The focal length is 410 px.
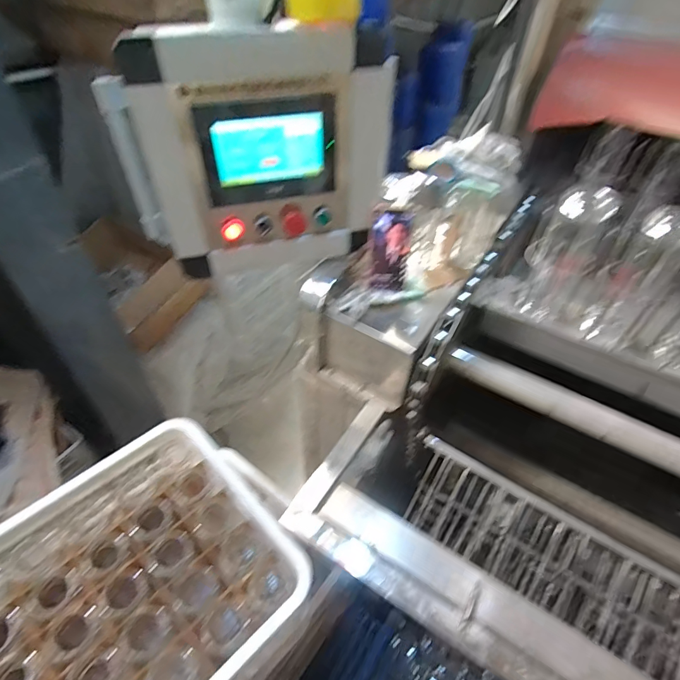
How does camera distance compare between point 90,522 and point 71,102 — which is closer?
point 90,522

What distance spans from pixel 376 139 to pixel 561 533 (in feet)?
2.577

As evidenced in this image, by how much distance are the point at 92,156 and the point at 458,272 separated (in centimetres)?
149.4

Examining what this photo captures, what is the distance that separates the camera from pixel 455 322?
0.735 meters

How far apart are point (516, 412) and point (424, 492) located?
531 mm

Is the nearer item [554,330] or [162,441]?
[554,330]

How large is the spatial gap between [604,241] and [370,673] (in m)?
1.297

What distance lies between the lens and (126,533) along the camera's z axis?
706mm

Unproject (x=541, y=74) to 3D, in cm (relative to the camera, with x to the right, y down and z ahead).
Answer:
(47.9, -63.2, 98.0)

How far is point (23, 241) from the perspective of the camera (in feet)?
3.045

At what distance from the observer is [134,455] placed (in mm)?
793

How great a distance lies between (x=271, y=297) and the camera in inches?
77.55

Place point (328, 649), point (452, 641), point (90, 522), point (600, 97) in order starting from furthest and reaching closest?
point (328, 649), point (600, 97), point (90, 522), point (452, 641)

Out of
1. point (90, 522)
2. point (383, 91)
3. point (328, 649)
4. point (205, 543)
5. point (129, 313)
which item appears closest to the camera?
point (383, 91)

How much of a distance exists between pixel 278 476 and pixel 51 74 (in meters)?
1.757

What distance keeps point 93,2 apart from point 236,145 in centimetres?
107.9

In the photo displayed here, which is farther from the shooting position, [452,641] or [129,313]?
[129,313]

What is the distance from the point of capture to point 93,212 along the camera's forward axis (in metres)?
1.669

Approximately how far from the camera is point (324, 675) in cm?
119.7

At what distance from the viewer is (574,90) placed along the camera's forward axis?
41.24 inches

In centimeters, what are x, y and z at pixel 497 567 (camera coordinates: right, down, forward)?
(30.7, 44.5, 80.5)

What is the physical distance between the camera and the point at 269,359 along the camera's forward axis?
6.988 ft

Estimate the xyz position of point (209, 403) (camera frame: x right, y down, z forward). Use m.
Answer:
(-0.576, 0.280, 1.819)
